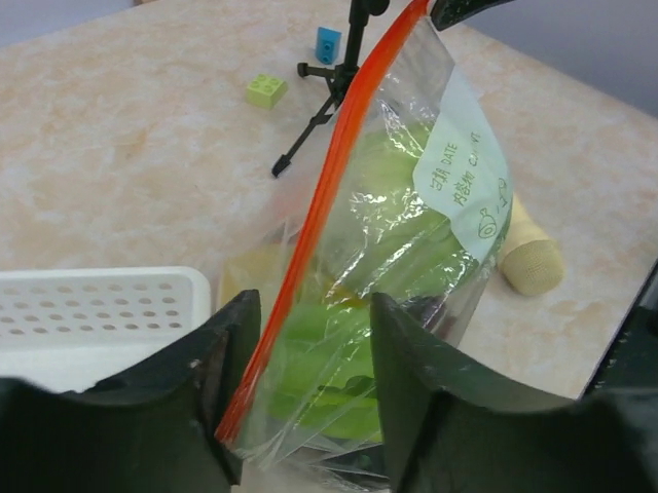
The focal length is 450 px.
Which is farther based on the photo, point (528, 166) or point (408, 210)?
point (528, 166)

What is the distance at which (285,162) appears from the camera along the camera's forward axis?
438 mm

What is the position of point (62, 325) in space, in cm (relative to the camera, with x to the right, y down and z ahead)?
(-17.8, 5.2, 28.7)

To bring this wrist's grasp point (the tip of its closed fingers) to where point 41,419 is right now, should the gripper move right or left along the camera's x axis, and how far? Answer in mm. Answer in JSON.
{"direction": "left", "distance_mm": 20}

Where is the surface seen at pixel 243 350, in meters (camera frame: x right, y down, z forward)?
(-0.024, 0.028, 0.121)

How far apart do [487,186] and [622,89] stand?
0.628 metres

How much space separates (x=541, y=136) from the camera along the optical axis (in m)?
0.543

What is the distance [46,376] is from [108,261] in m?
0.100

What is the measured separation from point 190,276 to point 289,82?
36.0cm

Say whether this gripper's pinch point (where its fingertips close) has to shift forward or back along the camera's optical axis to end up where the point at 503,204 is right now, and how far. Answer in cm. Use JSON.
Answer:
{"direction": "forward", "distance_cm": 4.2}

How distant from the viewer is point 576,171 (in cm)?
51.0

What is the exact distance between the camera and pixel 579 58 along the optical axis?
0.672 metres

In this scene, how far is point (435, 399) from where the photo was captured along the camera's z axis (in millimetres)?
71

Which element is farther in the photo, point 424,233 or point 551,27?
point 551,27

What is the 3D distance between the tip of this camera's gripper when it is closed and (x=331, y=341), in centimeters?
1.7

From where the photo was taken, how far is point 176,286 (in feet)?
0.888

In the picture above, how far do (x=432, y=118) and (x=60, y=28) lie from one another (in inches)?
24.12

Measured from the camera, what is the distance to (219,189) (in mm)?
422

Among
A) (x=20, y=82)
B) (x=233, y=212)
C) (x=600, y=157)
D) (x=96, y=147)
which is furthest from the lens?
(x=600, y=157)

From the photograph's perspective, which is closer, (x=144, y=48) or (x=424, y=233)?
(x=424, y=233)

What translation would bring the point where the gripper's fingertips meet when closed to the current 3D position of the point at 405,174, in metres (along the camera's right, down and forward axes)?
(0.036, -0.048, 0.027)

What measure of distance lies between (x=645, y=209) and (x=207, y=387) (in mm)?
544

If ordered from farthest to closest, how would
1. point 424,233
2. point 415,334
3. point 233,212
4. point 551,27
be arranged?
point 551,27
point 233,212
point 424,233
point 415,334

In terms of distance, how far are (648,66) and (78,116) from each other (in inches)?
28.96

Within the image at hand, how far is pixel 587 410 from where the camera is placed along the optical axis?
0.123 feet

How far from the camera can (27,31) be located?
554 mm

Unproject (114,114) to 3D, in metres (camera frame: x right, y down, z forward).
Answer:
(-0.233, -0.143, 0.471)
